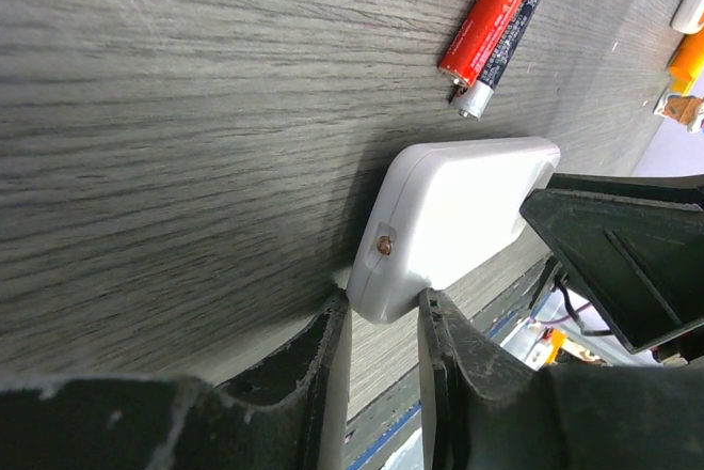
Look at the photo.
**Question:** Please say if the red-orange battery at (473,47) is on the left or right of the tool. Format: JSON
**Answer:** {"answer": "right"}

**Question:** How far does the TCP still need to travel forward to reach the level of the red-orange battery at (473,47)? Measure in mm. Format: JSON
**Answer:** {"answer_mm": 32}

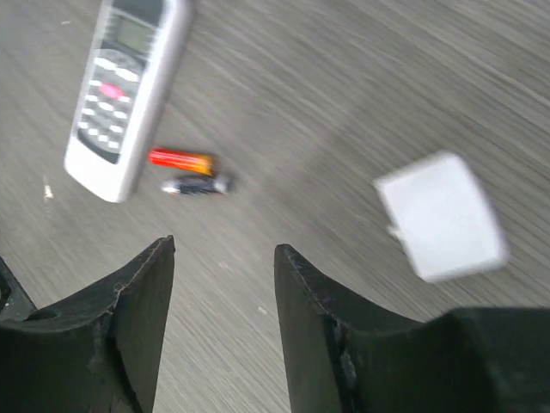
**Question:** Please say if the red-orange battery at (196,163) is on the left or right of the tool. Format: JSON
**Answer:** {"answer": "left"}

**Question:** How far does the TCP still need to travel forward to reach the level of the red-orange battery at (196,163)? Measure in mm. Format: JSON
**Answer:** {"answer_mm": 72}

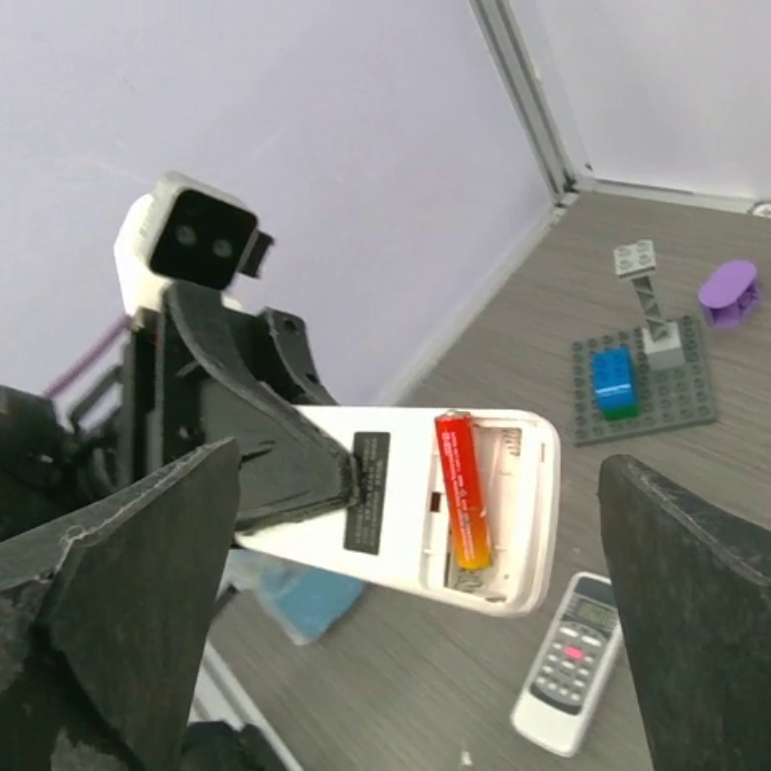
**Question:** Please say if the white remote control at (569,673) is on the left or right of the tool. Format: JSON
**Answer:** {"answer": "right"}

**Question:** How far does the TCP still need to travel forward to reach the level of the white remote control at (569,673)? Measure in mm. Format: JSON
**Answer:** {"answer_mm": 83}

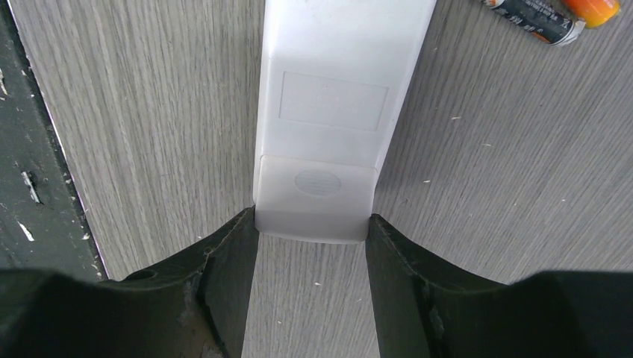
**Question:** Please say if the red-orange battery at (596,18) is on the left or right of the tool. Format: JSON
**Answer:** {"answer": "right"}

**Question:** How far does the TCP still need to travel forward to reach the level of the red-orange battery at (596,18)? Measure in mm. Format: JSON
**Answer:** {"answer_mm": 34}

